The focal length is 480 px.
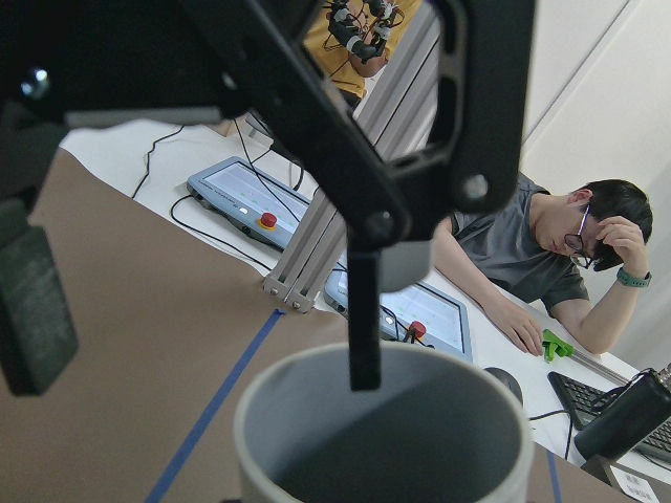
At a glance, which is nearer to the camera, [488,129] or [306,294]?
[488,129]

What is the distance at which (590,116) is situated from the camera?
219.9cm

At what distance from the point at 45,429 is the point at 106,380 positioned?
0.062 meters

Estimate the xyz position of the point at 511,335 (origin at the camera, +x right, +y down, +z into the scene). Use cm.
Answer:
(38.8, 19.2, 107.9)

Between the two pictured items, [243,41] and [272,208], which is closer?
[243,41]

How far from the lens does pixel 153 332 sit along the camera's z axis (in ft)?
1.569

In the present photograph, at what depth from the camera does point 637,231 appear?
41.83 inches

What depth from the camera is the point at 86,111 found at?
10.0 cm

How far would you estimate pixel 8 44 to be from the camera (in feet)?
0.292

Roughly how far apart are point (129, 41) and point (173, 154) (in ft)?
3.212

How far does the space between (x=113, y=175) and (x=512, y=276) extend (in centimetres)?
100.6

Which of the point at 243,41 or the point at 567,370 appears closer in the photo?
the point at 243,41

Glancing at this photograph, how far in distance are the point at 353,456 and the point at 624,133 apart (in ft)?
8.169

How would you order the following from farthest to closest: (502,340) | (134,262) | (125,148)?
(502,340) → (125,148) → (134,262)

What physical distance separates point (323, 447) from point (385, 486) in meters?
0.028

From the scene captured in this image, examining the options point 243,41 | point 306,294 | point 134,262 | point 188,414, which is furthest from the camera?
point 306,294

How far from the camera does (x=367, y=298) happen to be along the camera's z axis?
12.6cm

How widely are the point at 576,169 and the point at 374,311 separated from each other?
248.0 centimetres

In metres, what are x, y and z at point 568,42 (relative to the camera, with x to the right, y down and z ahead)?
(1.002, -0.897, 2.090)

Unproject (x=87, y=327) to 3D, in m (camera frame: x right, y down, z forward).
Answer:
(-0.230, 0.072, 0.446)

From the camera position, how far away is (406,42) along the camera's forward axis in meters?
0.463

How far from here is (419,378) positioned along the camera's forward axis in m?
0.167

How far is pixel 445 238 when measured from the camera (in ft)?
3.912
